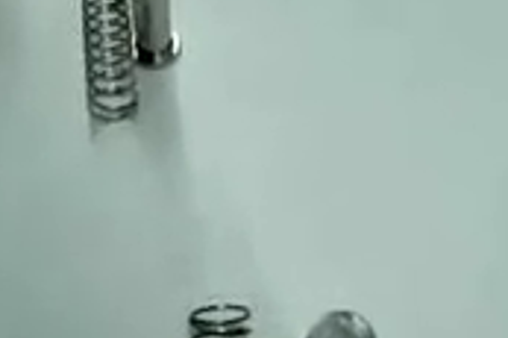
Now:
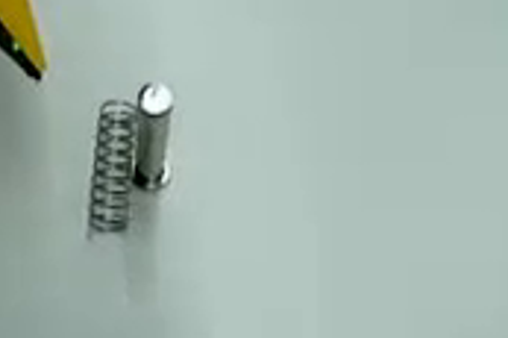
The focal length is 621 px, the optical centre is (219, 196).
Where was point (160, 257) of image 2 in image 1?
[187, 134]
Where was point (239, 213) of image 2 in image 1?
[273, 69]
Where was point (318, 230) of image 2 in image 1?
[373, 74]
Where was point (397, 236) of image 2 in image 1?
[465, 68]
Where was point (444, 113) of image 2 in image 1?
out of view
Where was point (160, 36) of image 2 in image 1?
out of view
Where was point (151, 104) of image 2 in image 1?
out of view
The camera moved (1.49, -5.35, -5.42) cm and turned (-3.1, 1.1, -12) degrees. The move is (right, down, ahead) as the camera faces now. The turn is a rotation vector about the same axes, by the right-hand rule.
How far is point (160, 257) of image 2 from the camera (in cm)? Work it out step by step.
Same point in image 1: (187, 134)
Lens distortion: small
Corrected for the turn = (187, 134) rotated by (3.1, -1.1, 12) degrees = (192, 93)
Disparity in y = 93 − 257 = -164 px
Pixels from centre = 93 − 196 = -103 px
Depth = (focal length × move down − pixels from centre × move ahead) ÷ disparity = (621 × (-5.35) − (-103) × (-5.42)) ÷ (-164) = (-3322.35 − 558.26) ÷ (-164) = -3880.61 ÷ (-164) = 23.7 cm
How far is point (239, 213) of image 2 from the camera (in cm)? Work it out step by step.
Same point in image 1: (273, 69)
Lens distortion: small
Corrected for the turn = (273, 69) rotated by (3.1, -1.1, 12) degrees = (291, 47)
Disparity in y = 47 − 213 = -166 px
Pixels from centre = 47 − 196 = -149 px
Depth = (focal length × move down − pixels from centre × move ahead) ÷ disparity = (621 × (-5.35) − (-149) × (-5.42)) ÷ (-166) = (-3322.35 − 807.58) ÷ (-166) = -4129.93 ÷ (-166) = 24.9 cm
